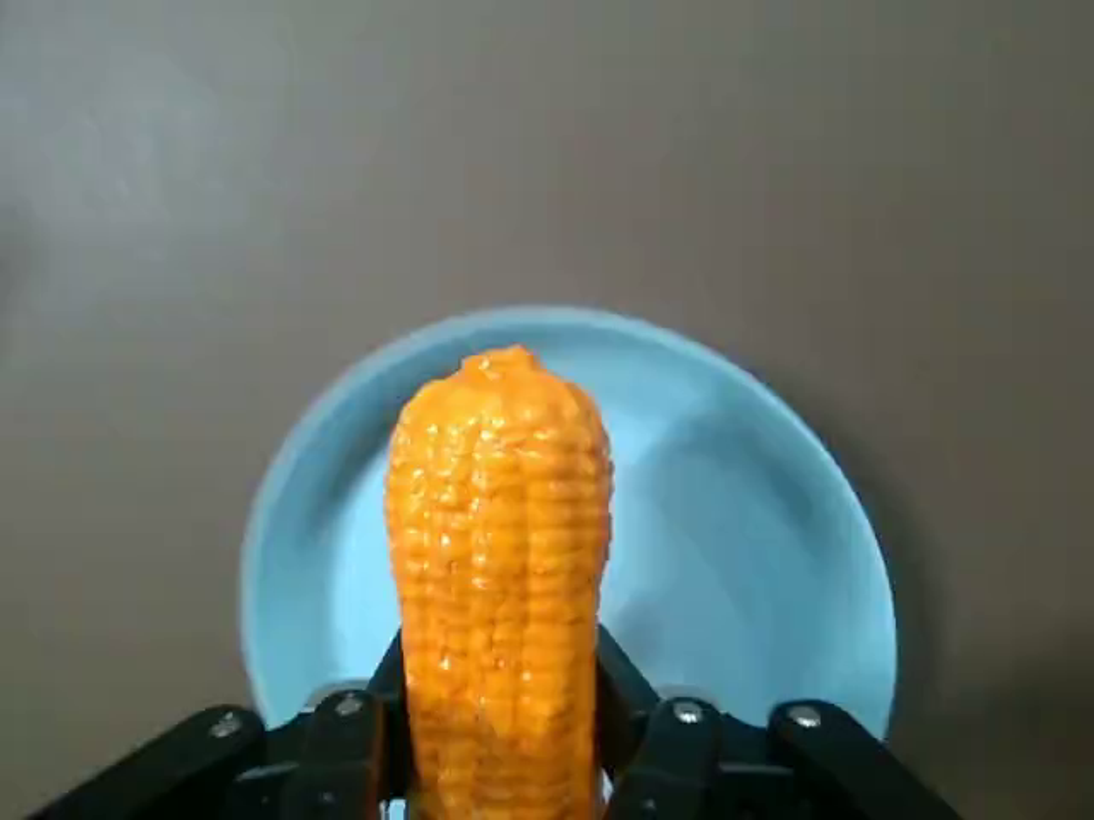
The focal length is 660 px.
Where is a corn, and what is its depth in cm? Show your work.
Position in the image: (496, 549)
Edge pixels: (397, 583), (600, 583)
Apparent span = 600 - 397 = 203 px
Physical span ~ 3.7 cm
Distance = focal length * physical span / apparent span = 660 * 3.7 / 203 = 12.0 cm
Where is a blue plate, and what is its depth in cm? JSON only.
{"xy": [763, 562], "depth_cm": 18.9}
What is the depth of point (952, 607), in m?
0.184
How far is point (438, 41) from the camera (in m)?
0.189
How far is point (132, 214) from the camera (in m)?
0.211
